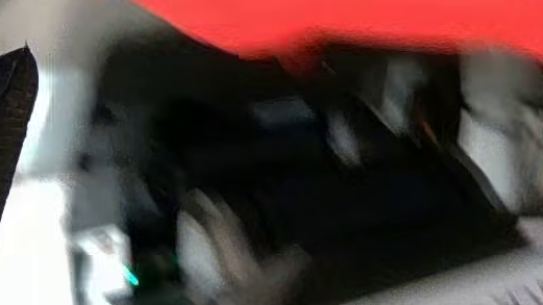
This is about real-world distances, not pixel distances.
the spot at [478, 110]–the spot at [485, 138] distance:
3.0 centimetres
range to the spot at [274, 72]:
48.3 centimetres
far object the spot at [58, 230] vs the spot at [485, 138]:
the spot at [485, 138]
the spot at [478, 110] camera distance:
55.1 centimetres
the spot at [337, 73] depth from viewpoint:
50.8 centimetres
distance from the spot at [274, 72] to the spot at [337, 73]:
5.3 centimetres
